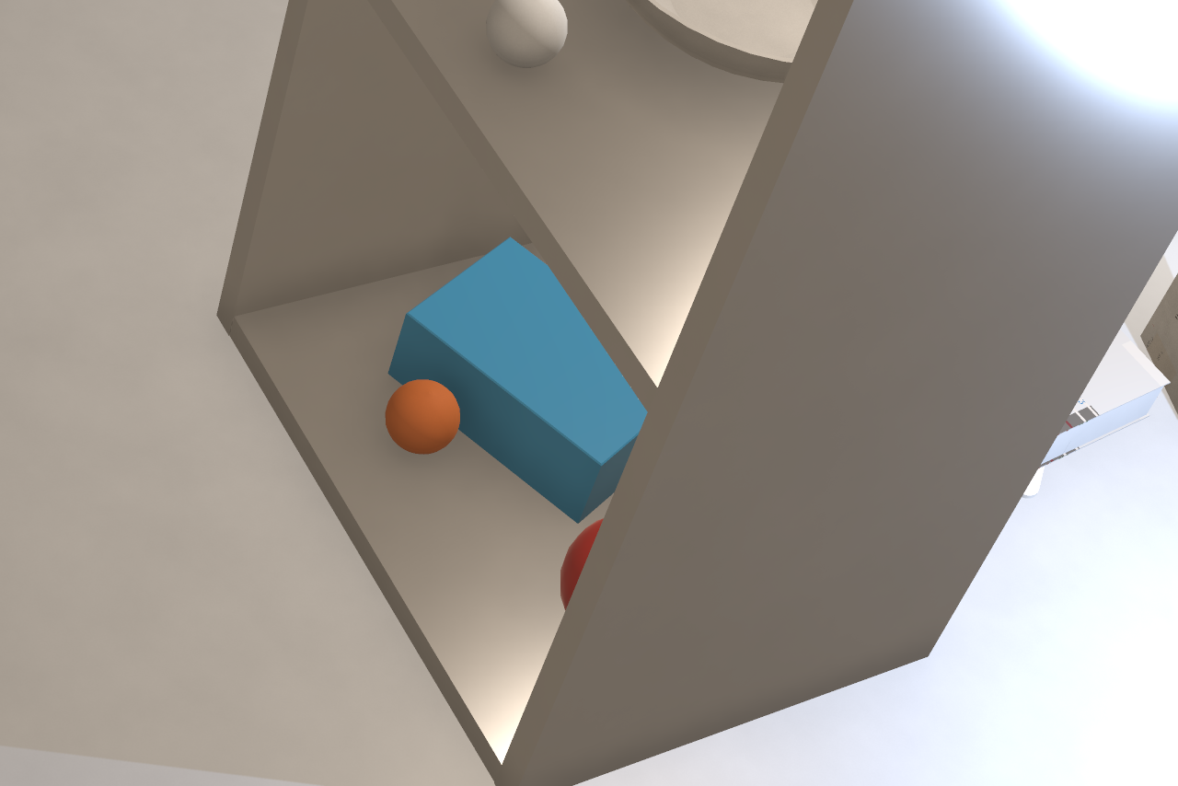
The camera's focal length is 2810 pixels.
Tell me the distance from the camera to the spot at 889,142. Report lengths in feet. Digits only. 3.8
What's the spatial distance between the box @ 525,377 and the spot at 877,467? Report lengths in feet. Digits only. 0.9
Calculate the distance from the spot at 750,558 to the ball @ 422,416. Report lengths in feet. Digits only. 0.8
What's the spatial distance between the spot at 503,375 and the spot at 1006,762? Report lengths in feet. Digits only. 1.2
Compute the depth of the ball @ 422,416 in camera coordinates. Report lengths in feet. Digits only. 5.2
